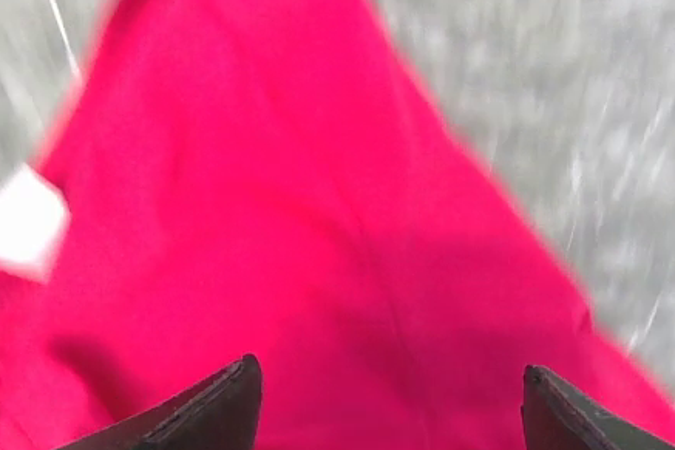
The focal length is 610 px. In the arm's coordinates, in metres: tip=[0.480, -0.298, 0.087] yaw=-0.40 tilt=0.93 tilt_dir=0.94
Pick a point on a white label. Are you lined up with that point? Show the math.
White label: pixel (19, 231)
Spot straight below the gripper: (340, 356)
Error right in the image: about -0.104 m
Error up in the image: about 0.041 m
Image right, in the arm's axes = (cos(yaw), sin(yaw)) = (cos(-0.40), sin(-0.40)) = (0.921, -0.389)
Image up, in the arm's axes = (-sin(yaw), cos(yaw)) = (0.389, 0.921)
Move = error right * image right + error up * image up = -0.104 * (0.921, -0.389) + 0.041 * (0.389, 0.921) = (-0.080, 0.078) m
Target = tip + move = (0.480, -0.298) + (-0.080, 0.078) = (0.400, -0.220) m
Distance to move = sqrt((-0.080)^2 + 0.078^2) = 0.112 m
Lined up (within 0.02 m)? 0.112 >= 0.02, so no
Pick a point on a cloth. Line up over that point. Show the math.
Cloth: pixel (277, 200)
Spot straight below the gripper: (340, 356)
Error right in the image: about -0.023 m
Error up in the image: about 0.054 m
Image right, in the arm's axes = (cos(yaw), sin(yaw)) = (cos(-0.40), sin(-0.40)) = (0.921, -0.389)
Image up, in the arm's axes = (-sin(yaw), cos(yaw)) = (0.389, 0.921)
Move = error right * image right + error up * image up = -0.023 * (0.921, -0.389) + 0.054 * (0.389, 0.921) = (0.000, 0.059) m
Target = tip + move = (0.480, -0.298) + (0.000, 0.059) = (0.480, -0.239) m
Distance to move = sqrt(0.000^2 + 0.059^2) = 0.059 m
Lined up before moving (within 0.02 m)? 0.059 >= 0.02, so no
